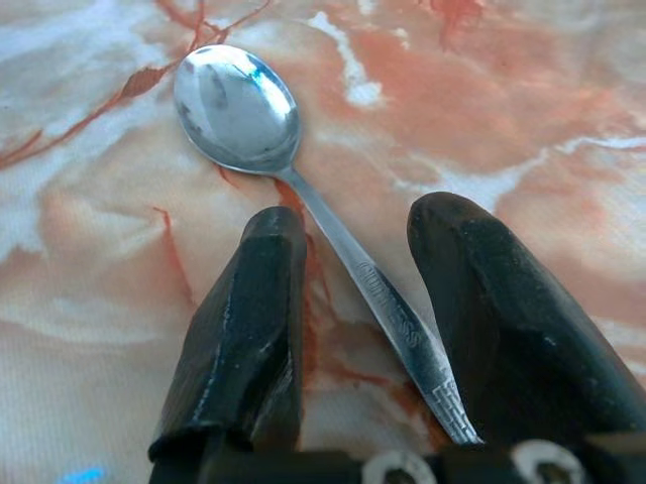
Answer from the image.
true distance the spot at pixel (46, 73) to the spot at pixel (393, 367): 8 in
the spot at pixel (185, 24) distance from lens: 8 in
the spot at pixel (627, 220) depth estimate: 5 in
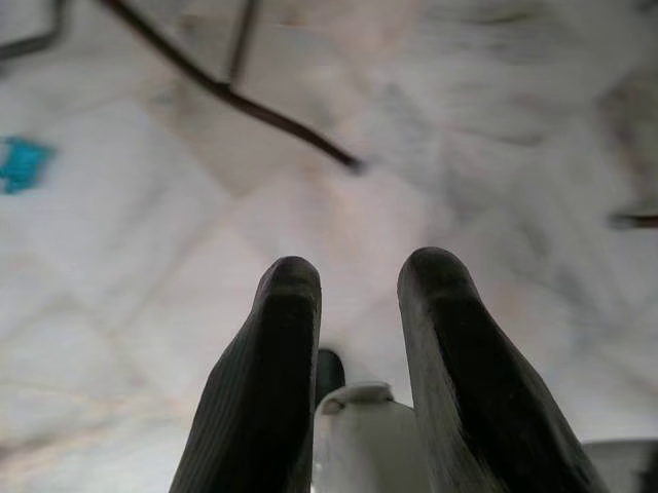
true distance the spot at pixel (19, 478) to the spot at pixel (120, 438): 6 in
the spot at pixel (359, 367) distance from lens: 26 in
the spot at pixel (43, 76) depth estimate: 30 in
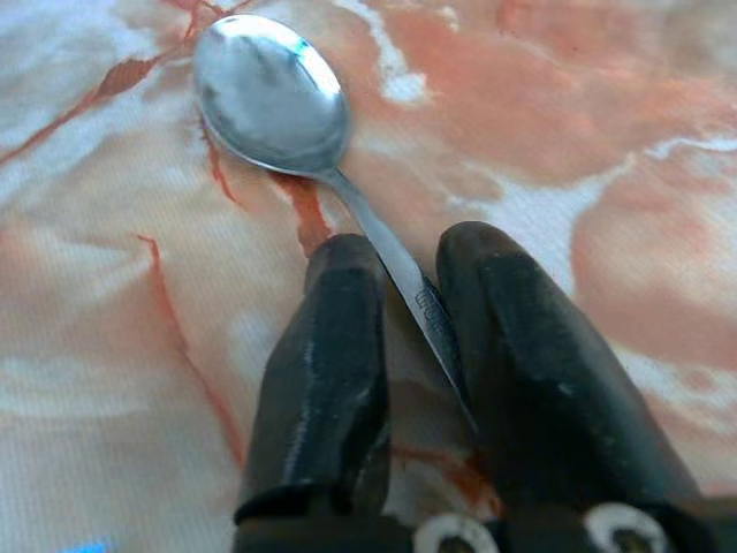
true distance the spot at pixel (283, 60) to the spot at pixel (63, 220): 3 in
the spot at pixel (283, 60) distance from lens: 6 in
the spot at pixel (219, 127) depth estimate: 6 in
